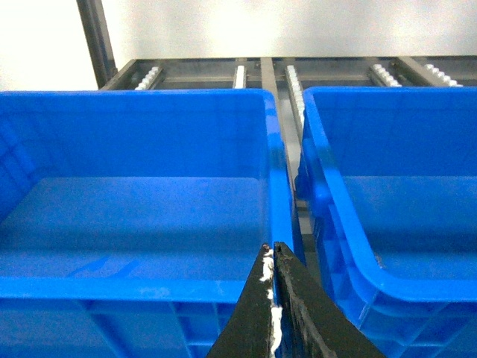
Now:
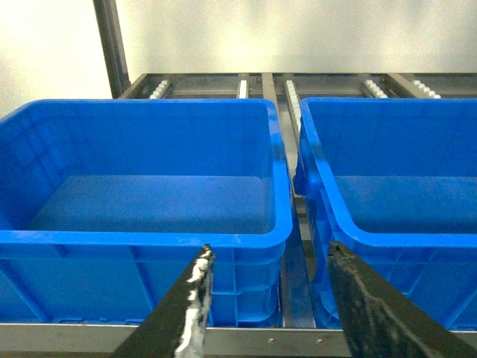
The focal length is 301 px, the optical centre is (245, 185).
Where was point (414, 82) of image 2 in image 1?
[427, 66]
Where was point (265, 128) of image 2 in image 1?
[262, 125]
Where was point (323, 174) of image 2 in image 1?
[332, 185]
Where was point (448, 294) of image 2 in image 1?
out of view
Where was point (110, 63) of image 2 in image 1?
[93, 48]
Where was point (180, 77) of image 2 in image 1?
[173, 63]
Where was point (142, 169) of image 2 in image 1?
[124, 170]
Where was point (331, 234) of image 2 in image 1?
[344, 268]
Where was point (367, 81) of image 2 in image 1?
[375, 66]
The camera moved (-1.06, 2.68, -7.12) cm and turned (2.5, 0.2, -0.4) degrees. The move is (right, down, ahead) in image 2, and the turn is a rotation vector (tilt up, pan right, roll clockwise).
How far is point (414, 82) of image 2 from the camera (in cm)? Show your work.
In image 1: (427, 66)
Lens distortion: small
With the camera's turn undone = (427, 66) rotated by (-2.5, -0.2, 0.4) degrees = (423, 82)
Disparity in x = 423 − 414 = 9 px, too small to triangulate
Estimated depth ≈ 108.1 cm
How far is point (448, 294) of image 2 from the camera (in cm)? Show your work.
In image 1: out of view, so can't triangulate
Estimated depth ≈ 30.1 cm
